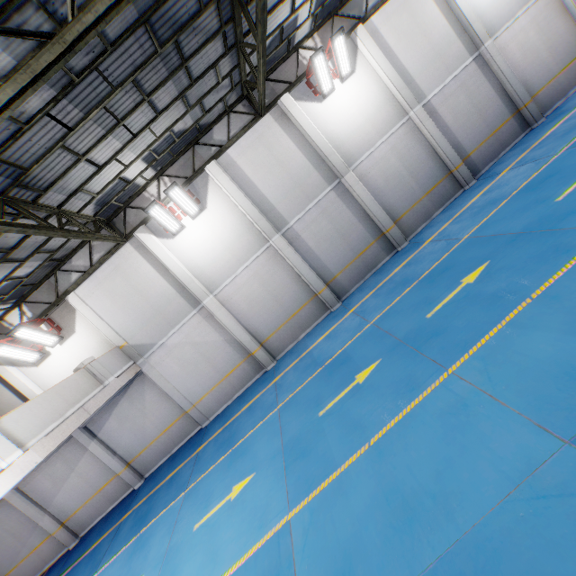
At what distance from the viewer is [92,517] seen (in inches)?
517

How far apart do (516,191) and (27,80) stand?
12099mm

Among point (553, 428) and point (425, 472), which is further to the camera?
point (425, 472)

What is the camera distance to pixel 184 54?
25.2 feet

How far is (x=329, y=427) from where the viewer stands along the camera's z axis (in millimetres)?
6520

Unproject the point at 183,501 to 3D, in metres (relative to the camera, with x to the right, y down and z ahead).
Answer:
(-3.20, 6.52, 8.79)

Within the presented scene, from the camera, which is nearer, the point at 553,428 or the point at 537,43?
the point at 553,428

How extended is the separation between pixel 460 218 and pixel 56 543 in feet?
73.0

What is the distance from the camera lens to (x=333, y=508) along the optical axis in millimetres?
4785

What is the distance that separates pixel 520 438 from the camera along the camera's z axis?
3633 mm

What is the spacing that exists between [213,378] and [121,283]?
5.60 meters

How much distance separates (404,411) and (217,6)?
10.3 metres

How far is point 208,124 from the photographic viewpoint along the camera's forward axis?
11.6 m

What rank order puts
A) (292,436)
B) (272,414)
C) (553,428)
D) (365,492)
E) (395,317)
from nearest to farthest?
(553,428), (365,492), (292,436), (395,317), (272,414)

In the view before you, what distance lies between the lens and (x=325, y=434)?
6461 mm

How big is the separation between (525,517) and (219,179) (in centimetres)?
1217

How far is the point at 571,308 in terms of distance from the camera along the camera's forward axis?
14.9 feet

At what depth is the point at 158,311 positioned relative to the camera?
12227 millimetres

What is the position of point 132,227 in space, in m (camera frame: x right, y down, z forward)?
(-6.37, -2.49, 11.82)

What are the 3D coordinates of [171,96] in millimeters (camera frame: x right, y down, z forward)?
(-3497, -5738, 8641)

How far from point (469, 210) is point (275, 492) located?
1102 centimetres

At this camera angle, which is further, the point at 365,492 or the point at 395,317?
the point at 395,317

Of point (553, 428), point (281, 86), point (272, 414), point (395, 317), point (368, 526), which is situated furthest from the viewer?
point (281, 86)
